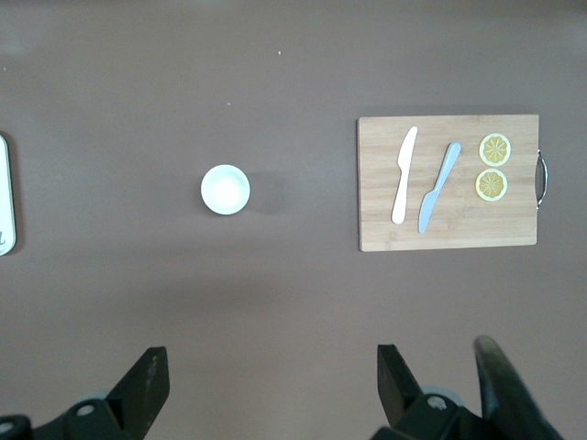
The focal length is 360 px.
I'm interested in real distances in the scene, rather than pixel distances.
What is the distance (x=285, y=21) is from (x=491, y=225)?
1.718 feet

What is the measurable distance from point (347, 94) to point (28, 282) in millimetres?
663

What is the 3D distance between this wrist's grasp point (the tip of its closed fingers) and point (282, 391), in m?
0.570

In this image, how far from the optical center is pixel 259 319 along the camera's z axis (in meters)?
0.656

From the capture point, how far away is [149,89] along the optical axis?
0.615 m

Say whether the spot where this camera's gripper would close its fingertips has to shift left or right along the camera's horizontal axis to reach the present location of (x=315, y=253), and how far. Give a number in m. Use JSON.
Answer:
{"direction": "right", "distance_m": 0.046}

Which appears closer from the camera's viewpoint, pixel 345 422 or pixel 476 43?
pixel 476 43

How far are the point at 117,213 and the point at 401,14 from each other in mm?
615

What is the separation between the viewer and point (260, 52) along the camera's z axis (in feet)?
2.024

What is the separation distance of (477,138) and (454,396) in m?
0.493

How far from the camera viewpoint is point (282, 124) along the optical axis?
0.629m

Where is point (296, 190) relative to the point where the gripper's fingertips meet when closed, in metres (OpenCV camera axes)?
(0.012, -0.116, 0.476)

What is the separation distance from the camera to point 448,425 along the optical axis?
94mm

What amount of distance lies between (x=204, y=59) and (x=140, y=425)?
2.014 feet

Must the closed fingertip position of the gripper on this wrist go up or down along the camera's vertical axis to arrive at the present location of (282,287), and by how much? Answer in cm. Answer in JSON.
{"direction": "down", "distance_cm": 6.1}

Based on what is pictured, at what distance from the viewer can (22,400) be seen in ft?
2.130

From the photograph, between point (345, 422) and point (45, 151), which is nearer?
point (45, 151)

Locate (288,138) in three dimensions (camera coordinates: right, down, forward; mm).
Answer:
(-13, -147, 631)

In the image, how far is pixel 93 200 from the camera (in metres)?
0.626

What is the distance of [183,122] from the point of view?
622 millimetres

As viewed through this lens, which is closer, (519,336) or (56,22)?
(56,22)

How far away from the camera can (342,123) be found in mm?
632

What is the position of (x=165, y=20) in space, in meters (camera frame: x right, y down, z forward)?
(-0.225, -0.347, 0.607)

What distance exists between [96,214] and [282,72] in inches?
16.36

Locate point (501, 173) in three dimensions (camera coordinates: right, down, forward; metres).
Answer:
(0.378, -0.088, 0.648)
